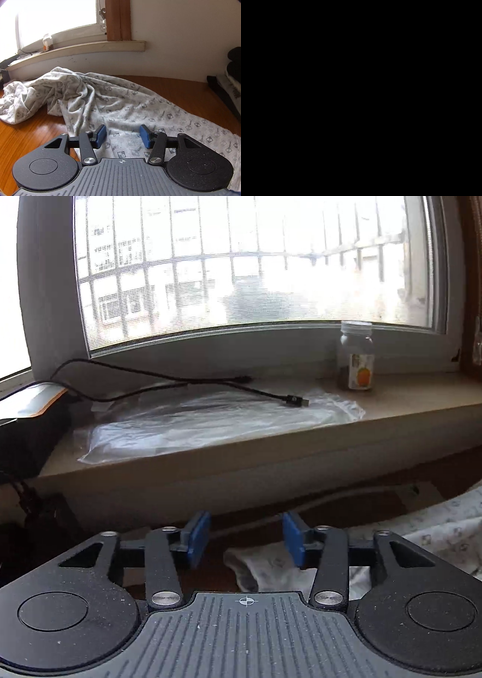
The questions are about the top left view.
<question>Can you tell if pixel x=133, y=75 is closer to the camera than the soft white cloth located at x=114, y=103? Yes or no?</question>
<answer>no</answer>
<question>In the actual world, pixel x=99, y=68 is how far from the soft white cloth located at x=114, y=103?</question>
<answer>21.1 centimetres</answer>
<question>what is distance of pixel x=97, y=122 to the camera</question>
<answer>16.8 centimetres</answer>
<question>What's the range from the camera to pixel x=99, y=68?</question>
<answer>36.4 centimetres</answer>
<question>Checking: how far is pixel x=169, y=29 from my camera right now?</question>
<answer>25.5 centimetres</answer>
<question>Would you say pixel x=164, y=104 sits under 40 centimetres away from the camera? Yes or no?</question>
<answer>yes</answer>
